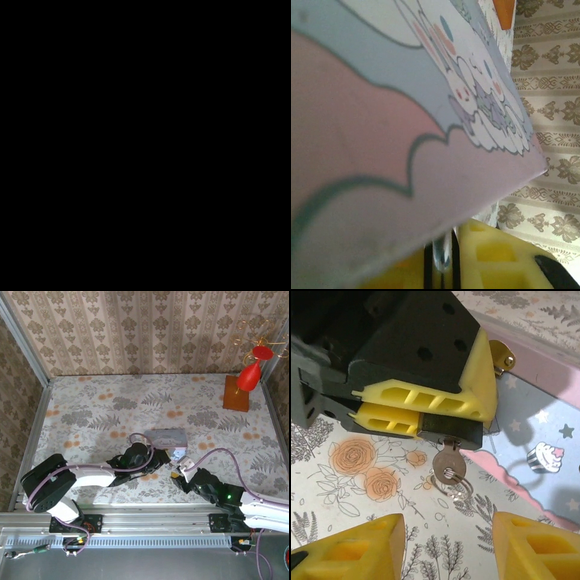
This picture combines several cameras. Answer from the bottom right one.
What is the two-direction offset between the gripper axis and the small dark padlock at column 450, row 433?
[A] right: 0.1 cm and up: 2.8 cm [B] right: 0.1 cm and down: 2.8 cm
[A] right: 0.1 cm and up: 2.8 cm
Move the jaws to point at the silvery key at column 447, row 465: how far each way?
Left: 0.0 cm and up: 1.4 cm.
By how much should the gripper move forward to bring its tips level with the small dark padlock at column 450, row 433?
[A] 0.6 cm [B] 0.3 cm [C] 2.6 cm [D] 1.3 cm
[C] 2.6 cm
